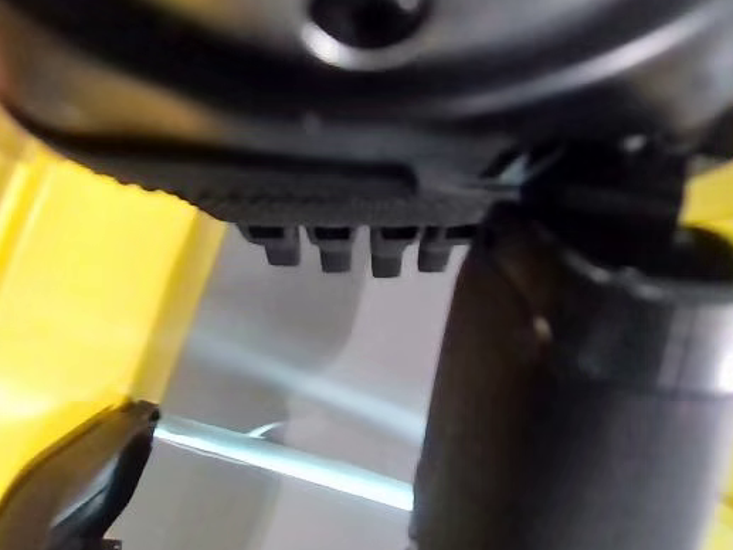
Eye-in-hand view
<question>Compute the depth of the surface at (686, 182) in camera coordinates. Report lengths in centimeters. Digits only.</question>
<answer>5.2</answer>
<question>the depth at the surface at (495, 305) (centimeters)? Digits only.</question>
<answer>5.4</answer>
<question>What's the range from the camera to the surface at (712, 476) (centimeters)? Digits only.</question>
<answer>4.6</answer>
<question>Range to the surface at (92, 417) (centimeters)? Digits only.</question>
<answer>37.9</answer>
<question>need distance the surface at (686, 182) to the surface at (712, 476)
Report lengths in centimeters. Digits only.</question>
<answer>3.5</answer>
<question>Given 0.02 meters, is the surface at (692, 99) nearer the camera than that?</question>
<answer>Nope</answer>
